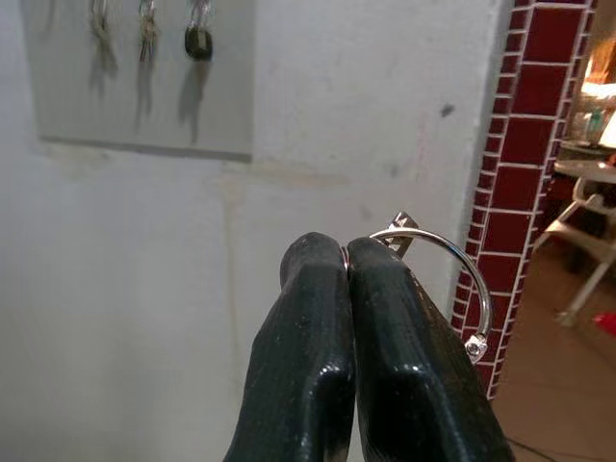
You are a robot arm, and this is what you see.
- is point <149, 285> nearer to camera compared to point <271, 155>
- Nope
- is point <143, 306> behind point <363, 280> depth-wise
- Yep
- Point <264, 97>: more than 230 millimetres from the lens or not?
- Yep
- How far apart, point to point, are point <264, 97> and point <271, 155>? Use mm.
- Around 72 millimetres
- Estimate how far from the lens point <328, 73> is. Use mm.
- Around 467 millimetres
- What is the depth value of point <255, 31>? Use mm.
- Around 458 millimetres
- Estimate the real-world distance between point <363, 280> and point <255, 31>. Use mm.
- Around 457 millimetres
